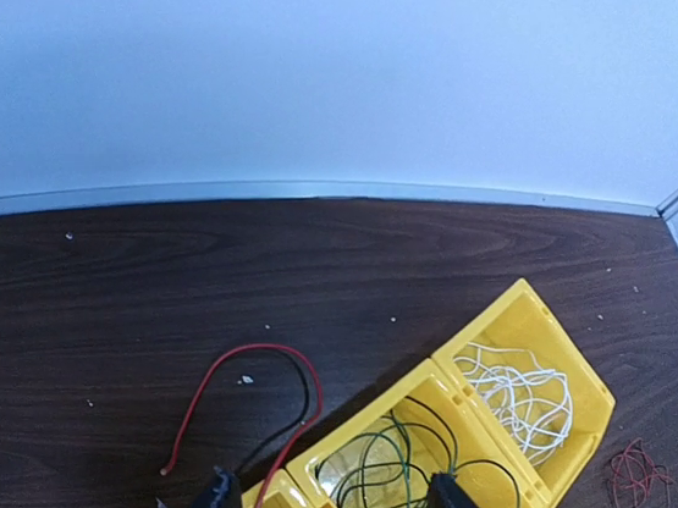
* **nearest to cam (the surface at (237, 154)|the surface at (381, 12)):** the surface at (381, 12)
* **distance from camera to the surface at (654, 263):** 0.522 meters
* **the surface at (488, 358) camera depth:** 0.355 meters
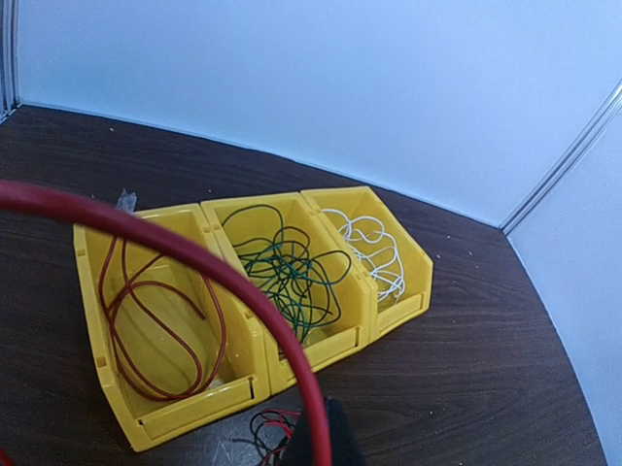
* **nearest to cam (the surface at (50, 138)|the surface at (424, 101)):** the surface at (50, 138)
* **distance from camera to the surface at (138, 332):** 0.259 meters
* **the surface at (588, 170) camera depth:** 0.598 meters
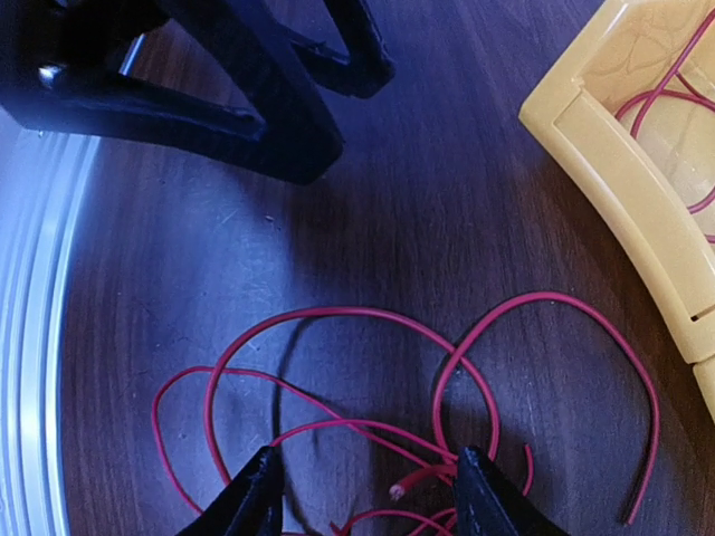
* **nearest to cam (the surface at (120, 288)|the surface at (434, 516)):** the surface at (434, 516)
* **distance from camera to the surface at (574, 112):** 0.117 meters
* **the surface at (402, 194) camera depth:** 0.160 meters
